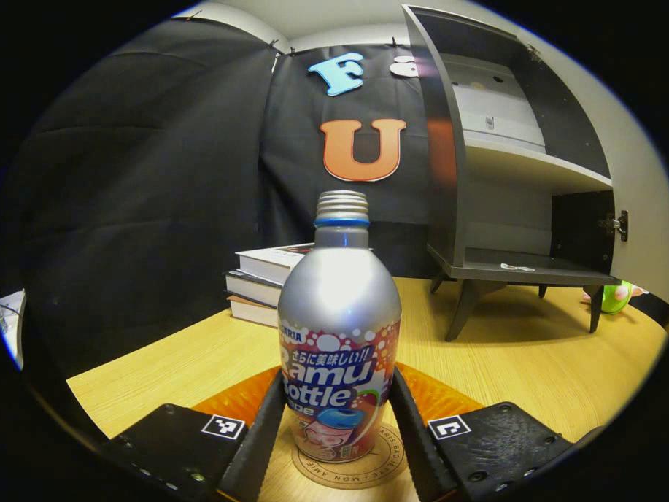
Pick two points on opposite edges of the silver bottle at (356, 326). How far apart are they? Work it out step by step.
Real span: about 5.4 cm
Endpoints: (279, 326), (400, 326)
Span in pixels = 400 - 279 = 121 px
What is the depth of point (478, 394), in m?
0.185
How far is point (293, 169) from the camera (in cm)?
77.8
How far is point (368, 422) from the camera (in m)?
0.099
